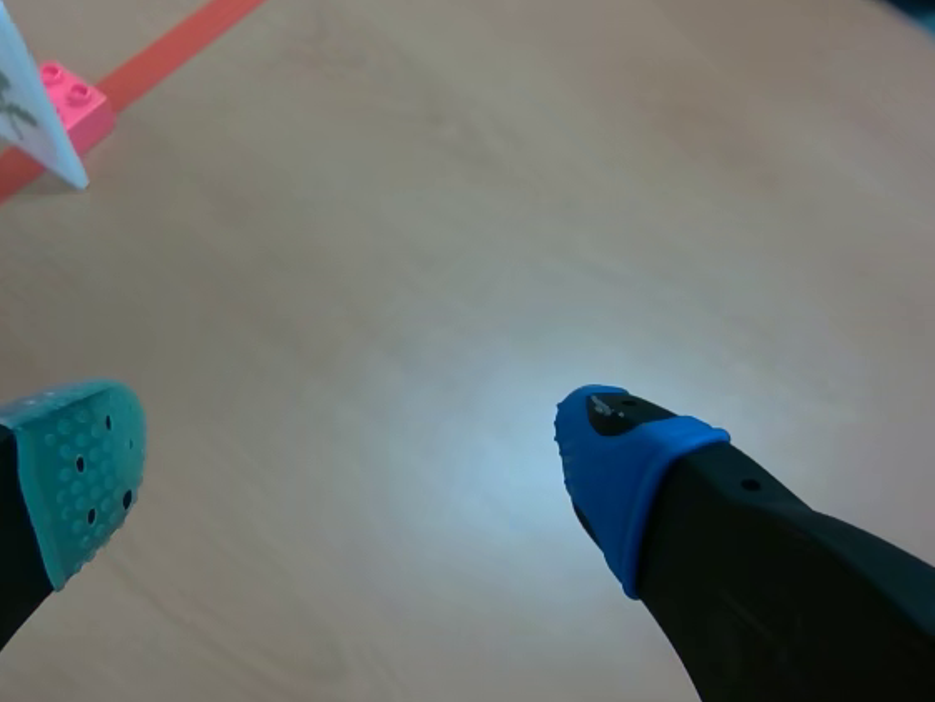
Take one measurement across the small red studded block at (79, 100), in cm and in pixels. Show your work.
Real size: about 3.6 cm
Opposite edges: (63, 66), (99, 141)
Size in the image = sqrt((99 - 63)^2 + (141 - 66)^2) = 83 px
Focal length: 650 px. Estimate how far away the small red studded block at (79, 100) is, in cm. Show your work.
Distance = focal length * real size / size in the image = 650 * 3.6 / 83 = 28.2 cm
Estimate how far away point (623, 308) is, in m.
0.32
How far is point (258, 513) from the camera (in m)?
0.26
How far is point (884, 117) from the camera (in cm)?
38.7
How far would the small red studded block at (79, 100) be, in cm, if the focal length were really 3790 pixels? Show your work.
Distance = focal length * real size / size in the image = 3790 * 3.6 / 83 = 164.4 cm
